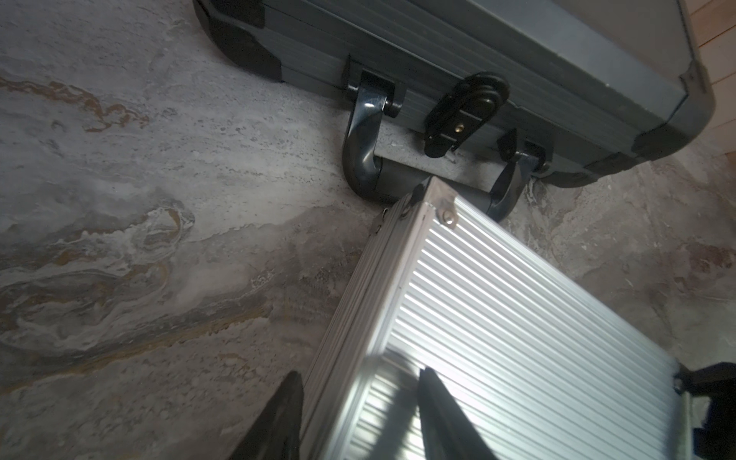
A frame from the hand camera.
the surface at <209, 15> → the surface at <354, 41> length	7 cm
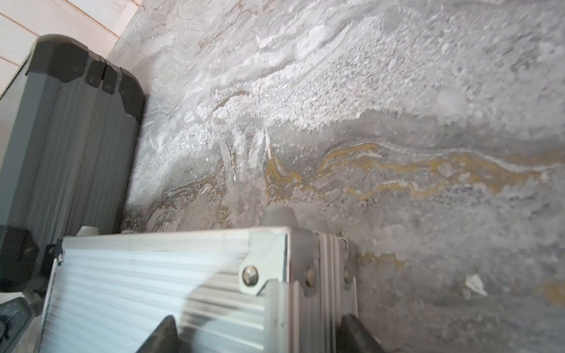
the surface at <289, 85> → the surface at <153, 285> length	14 cm
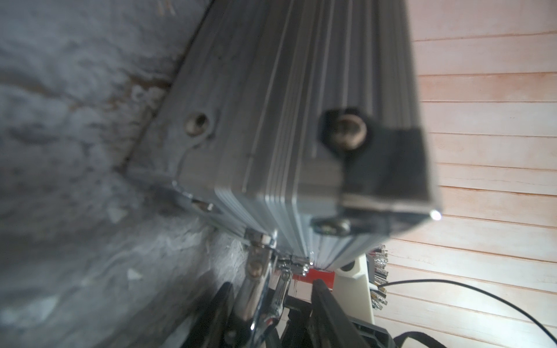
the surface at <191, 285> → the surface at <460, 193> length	61 cm
